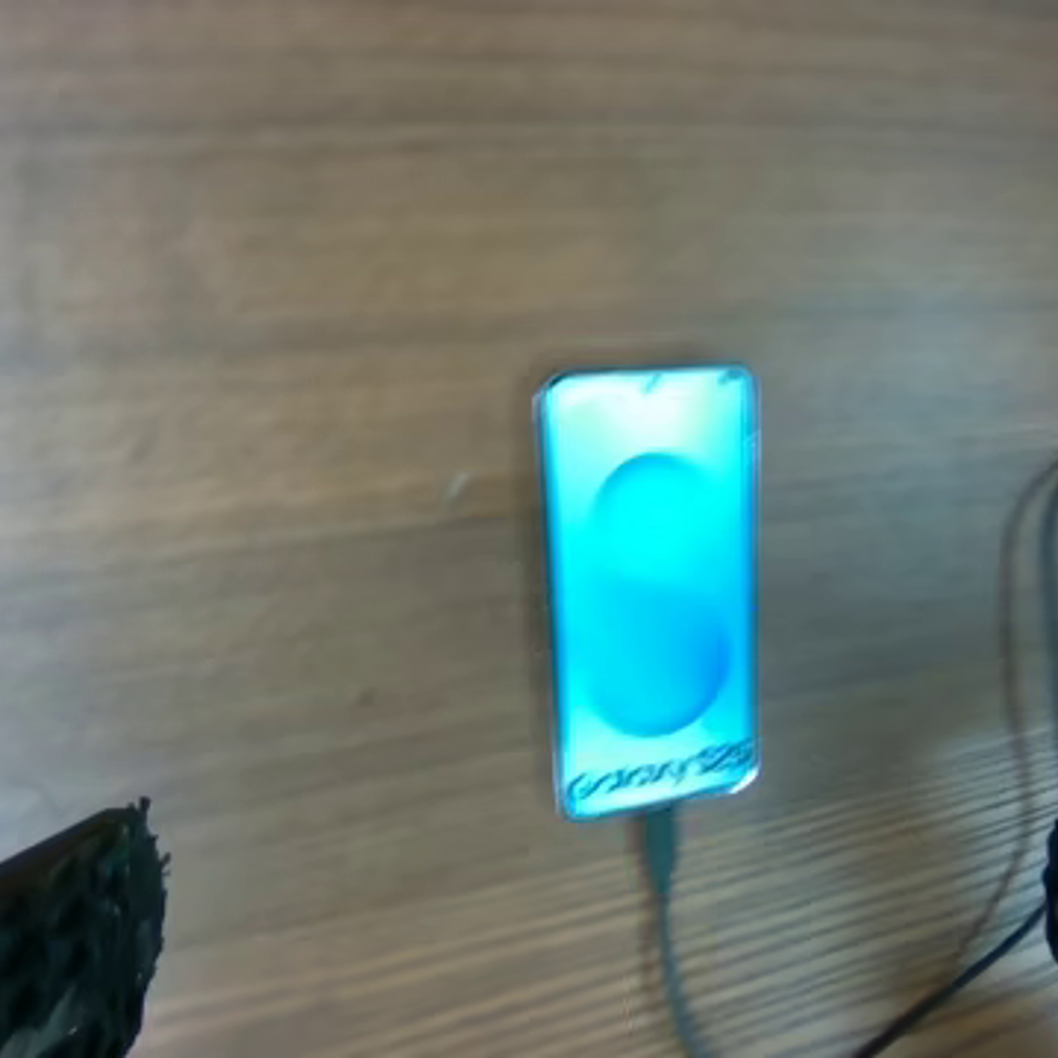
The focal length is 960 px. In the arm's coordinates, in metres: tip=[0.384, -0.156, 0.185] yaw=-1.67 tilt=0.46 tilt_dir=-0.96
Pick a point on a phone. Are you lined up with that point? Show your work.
Phone: at (645, 427)
Going straight down, the gripper lands at: (381, 541)
Offset right in the picture ≈ 0.079 m
Offset up in the picture ≈ 0.033 m
Picture right, in the arm's axes = (cos(yaw), sin(yaw)) = (cos(-1.67), sin(-1.67)) = (-0.099, -0.995)
Picture up, in the arm's axes = (-sin(yaw), cos(yaw)) = (0.995, -0.099)
Move = offset right × picture right + offset up × picture up = 0.079 × (-0.099, -0.995) + 0.033 × (0.995, -0.099) = (0.025, -0.082) m
Goal = tip + move = (0.384, -0.156) + (0.025, -0.082) = (0.409, -0.238) m
Length of the move = √(0.025² + (-0.082)²) = 0.086 m
Lined up (within 0.02 m)? 0.086 ≥ 0.02, so no
